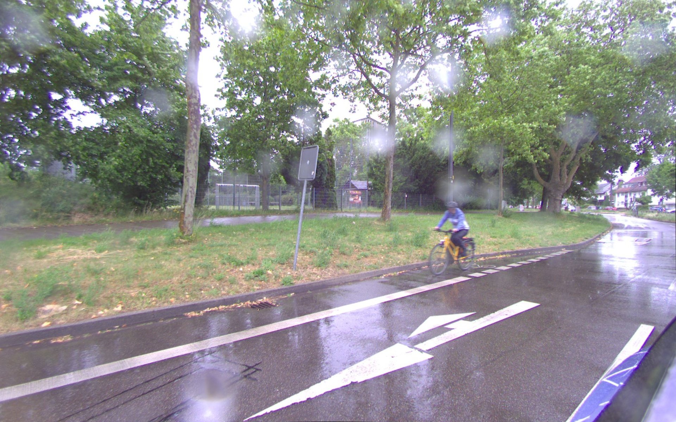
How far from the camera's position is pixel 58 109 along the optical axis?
13.7 m

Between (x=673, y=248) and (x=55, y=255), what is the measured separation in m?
18.4

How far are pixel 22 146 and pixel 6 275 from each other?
34.3 ft

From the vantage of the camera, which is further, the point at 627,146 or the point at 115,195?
the point at 627,146

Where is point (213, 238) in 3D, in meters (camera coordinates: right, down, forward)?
(-3.03, 0.78, 8.84)

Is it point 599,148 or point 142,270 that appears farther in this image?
point 599,148

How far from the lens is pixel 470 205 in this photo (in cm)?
4171

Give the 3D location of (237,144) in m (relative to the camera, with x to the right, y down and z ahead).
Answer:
(-5.32, -3.34, 19.43)

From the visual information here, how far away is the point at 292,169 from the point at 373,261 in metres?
12.8

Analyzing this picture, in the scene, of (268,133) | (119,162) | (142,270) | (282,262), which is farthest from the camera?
(268,133)

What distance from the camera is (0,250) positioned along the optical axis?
6474 millimetres

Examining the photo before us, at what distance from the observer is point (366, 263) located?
8.15 meters

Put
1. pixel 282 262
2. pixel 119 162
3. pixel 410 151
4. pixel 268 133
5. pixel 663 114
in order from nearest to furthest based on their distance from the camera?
pixel 282 262 → pixel 119 162 → pixel 268 133 → pixel 663 114 → pixel 410 151

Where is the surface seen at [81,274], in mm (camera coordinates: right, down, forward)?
(-3965, 1024, 5502)

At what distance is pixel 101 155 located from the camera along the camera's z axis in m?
14.3

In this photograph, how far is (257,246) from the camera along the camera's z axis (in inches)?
310

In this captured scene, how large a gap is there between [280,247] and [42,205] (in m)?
9.86

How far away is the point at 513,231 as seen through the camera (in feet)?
48.0

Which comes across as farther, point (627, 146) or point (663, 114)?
point (627, 146)

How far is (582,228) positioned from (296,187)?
55.4 feet

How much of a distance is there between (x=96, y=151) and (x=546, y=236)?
1850 cm

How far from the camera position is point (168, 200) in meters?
62.0

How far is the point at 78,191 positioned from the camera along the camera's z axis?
12.5m
